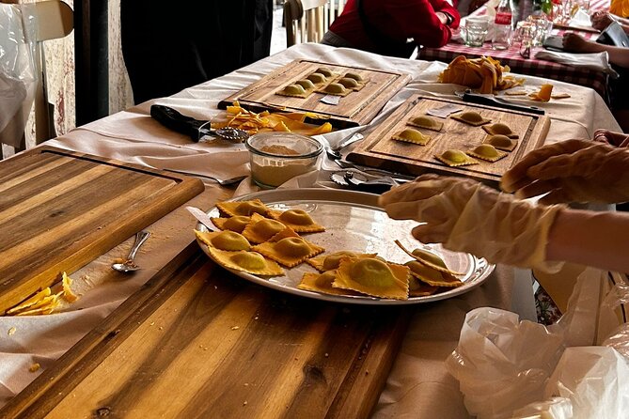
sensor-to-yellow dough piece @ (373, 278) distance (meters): 1.19
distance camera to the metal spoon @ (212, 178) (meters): 1.51
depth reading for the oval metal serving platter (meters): 1.33
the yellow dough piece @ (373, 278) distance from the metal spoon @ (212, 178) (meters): 0.39
